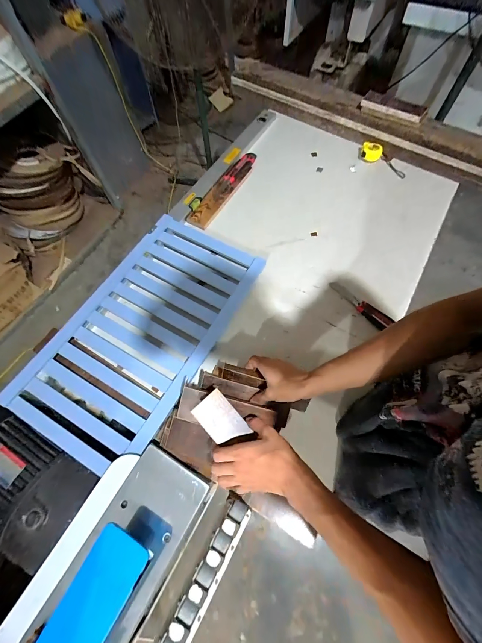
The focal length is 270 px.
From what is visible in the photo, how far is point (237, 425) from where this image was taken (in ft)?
1.58

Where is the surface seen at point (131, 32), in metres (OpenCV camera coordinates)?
(-0.572, -1.515, 1.438)

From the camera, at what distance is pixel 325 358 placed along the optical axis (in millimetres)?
659

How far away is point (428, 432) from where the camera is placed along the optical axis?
293 millimetres

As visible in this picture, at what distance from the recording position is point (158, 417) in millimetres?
568

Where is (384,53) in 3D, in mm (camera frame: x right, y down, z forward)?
(991, -1852, 1896)

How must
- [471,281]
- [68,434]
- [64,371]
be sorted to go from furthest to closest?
[471,281], [64,371], [68,434]

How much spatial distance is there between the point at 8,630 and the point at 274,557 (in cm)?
100.9

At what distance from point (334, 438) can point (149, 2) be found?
1.86 metres

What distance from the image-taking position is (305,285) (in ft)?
2.36

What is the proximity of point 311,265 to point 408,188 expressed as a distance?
1.428 feet

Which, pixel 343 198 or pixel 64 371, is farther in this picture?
pixel 343 198

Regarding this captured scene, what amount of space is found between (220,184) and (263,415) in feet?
2.29

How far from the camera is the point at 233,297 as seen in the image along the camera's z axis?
27.05 inches

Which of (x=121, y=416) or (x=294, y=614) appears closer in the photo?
(x=121, y=416)

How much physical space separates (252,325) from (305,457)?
0.31 metres

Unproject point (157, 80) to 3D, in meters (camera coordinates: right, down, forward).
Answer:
(-0.516, -1.495, 1.701)

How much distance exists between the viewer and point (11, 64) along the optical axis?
1047mm

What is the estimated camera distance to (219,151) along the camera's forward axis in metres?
2.16

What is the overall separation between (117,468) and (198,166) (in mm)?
2148

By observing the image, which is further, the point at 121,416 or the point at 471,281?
the point at 471,281

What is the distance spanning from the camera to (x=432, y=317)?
0.37 m

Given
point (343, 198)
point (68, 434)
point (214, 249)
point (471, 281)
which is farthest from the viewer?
point (471, 281)
